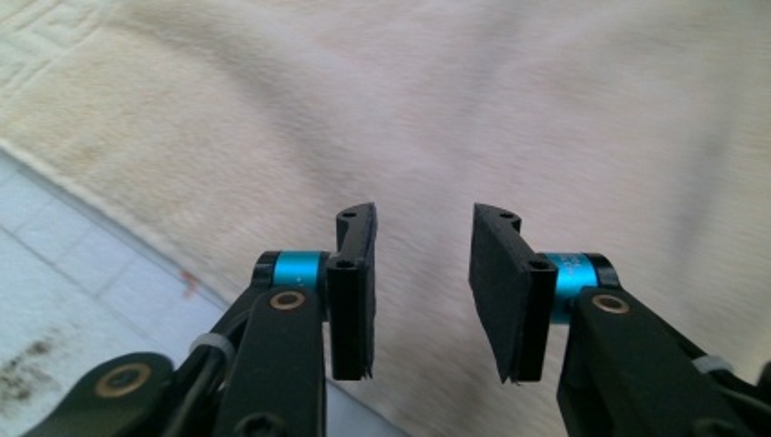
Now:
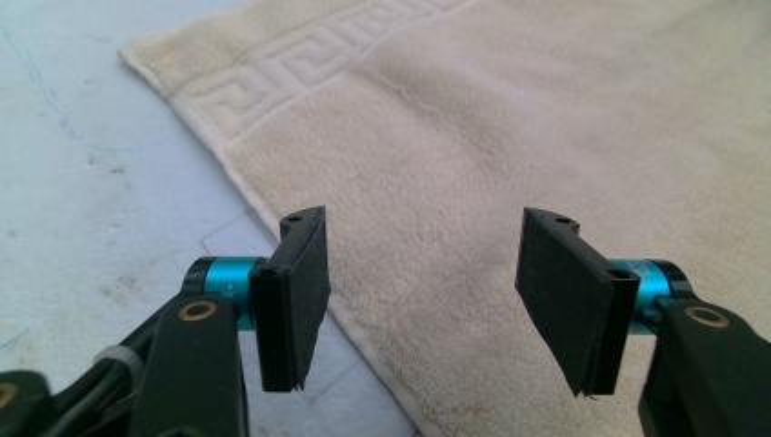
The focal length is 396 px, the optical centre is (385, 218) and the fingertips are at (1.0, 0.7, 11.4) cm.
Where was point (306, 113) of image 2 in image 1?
[66, 72]
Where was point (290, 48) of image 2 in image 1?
[39, 16]
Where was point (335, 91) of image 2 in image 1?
[94, 46]
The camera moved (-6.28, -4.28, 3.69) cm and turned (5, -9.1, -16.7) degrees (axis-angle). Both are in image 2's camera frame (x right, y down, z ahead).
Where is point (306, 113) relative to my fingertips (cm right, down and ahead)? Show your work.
Match in image 1: (66, 72)
Lens distortion: small
Without the rotation = (66, 72) rotated by (-5, 9.1, 16.7) degrees = (208, 56)
Shift in x = 208 - 306 = -98 px
Pixels from centre = 208 - 385 = -177 px
Depth = (focal length * move right - pixels from centre * move ahead) / shift = (396 * (-6.28) - (-177) * 3.69) / (-98) = (-2486.88 - (-653.13)) / (-98) = -1833.75 / (-98) = 18.7 cm
Right of the camera = (x - centre x) * depth / focal length = (306 - 385) * 18.7 / 396 = -3.7 cm
Down from the camera = (y - centre y) * depth / focal length = (113 - 218) * 18.7 / 396 = -5.0 cm
From the fingertips = (right, down, depth) - fingertips = (-3.7, -5.0, 18.7) - (1.0, 0.7, 11.4) = (-4.7, -5.7, 7.3) cm
If I closed now, would that point be between the fingertips? no
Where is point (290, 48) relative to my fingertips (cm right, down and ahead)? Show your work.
Match in image 1: (39, 16)
Lens distortion: small
Without the rotation = (39, 16) rotated by (-5, 9.1, 16.7) degrees = (203, 6)
Shift in x = 203 - 290 = -87 px
Pixels from centre = 203 - 385 = -182 px
Depth = (focal length * move right - pixels from centre * move ahead) / shift = (396 * (-6.28) - (-182) * 3.69) / (-87) = (-2486.88 - (-671.58)) / (-87) = -1815.3 / (-87) = 20.9 cm
Right of the camera = (x - centre x) * depth / focal length = (290 - 385) * 20.9 / 396 = -5.0 cm
Down from the camera = (y - centre y) * depth / focal length = (48 - 218) * 20.9 / 396 = -9.0 cm
From the fingertips = (right, down, depth) - fingertips = (-5.0, -9.0, 20.9) - (1.0, 0.7, 11.4) = (-6.0, -9.7, 9.5) cm
If I closed now, would that point be between the fingertips? no
